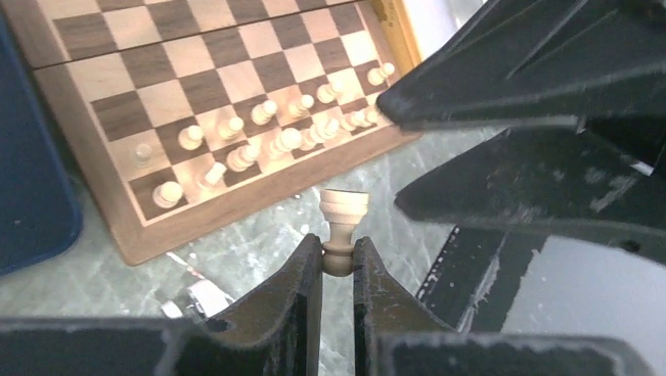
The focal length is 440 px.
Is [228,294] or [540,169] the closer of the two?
[540,169]

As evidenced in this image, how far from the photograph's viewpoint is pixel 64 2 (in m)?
0.31

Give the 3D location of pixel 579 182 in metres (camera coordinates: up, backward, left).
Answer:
(0.002, -0.150, -0.087)

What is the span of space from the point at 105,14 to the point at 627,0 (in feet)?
1.06

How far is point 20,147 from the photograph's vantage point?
30.6 cm

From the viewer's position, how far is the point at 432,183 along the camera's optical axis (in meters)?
0.16

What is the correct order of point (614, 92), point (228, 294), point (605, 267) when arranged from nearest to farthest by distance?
1. point (614, 92)
2. point (228, 294)
3. point (605, 267)

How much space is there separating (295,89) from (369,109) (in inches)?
2.86

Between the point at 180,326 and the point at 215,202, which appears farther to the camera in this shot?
the point at 215,202

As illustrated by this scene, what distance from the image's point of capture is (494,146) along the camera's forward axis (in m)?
0.17

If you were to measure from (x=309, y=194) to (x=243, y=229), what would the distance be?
0.07 meters

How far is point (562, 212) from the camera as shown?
0.14 metres

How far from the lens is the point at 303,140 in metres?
0.36

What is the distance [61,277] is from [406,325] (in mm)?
308

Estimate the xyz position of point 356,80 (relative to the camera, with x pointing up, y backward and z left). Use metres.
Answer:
(0.100, -0.411, -0.023)

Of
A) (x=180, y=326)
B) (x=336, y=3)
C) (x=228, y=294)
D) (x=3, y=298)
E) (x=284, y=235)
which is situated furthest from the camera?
(x=336, y=3)

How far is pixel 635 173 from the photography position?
0.15m

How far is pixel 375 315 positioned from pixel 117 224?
27.4 centimetres

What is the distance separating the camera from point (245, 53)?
364mm

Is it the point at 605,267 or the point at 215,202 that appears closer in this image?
the point at 215,202

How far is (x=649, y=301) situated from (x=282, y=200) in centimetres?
58.3

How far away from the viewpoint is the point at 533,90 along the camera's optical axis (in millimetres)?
115

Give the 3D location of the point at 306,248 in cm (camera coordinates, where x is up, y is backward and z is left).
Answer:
(-1.7, -12.3, 0.7)
